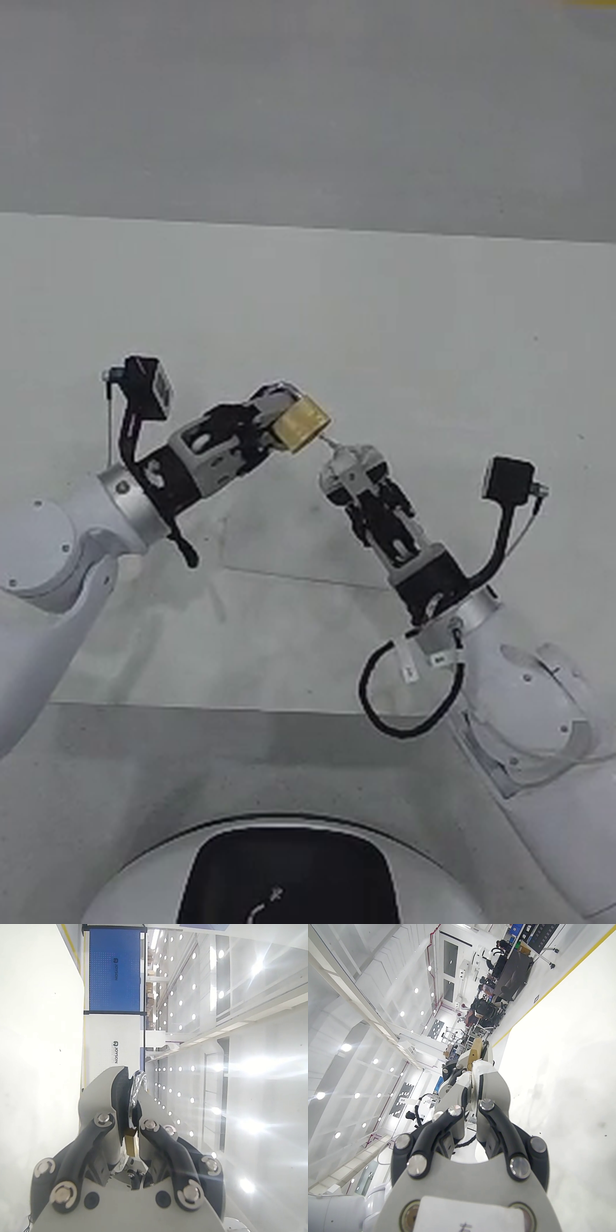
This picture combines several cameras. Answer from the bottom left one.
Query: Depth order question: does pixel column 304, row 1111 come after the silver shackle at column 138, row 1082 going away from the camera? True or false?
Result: True
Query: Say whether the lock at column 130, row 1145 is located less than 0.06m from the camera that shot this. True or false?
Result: False
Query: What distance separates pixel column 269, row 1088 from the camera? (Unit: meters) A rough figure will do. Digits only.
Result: 4.0
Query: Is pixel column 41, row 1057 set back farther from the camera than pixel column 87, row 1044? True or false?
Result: False
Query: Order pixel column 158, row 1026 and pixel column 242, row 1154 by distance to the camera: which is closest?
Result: pixel column 242, row 1154
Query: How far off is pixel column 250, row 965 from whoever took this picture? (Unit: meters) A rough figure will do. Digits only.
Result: 3.8
